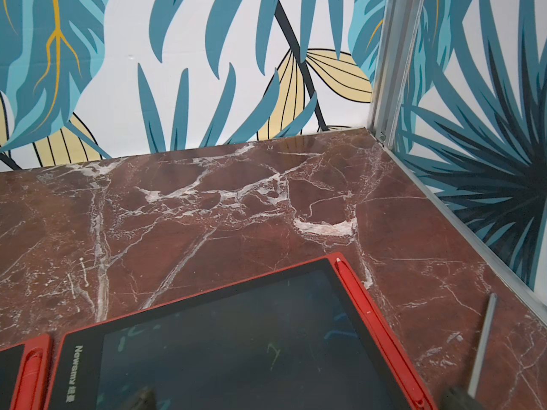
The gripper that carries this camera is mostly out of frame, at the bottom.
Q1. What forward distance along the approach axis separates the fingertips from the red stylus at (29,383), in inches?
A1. 2.5 in ahead.

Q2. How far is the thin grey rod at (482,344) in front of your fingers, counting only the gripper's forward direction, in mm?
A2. Close to 86 mm.

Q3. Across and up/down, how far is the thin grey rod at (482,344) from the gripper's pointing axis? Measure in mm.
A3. Move 127 mm right and 63 mm down.

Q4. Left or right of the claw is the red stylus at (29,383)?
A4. Hmm, left.

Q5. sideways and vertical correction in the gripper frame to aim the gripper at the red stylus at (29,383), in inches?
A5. Shift 6.9 in left and 2.9 in down.

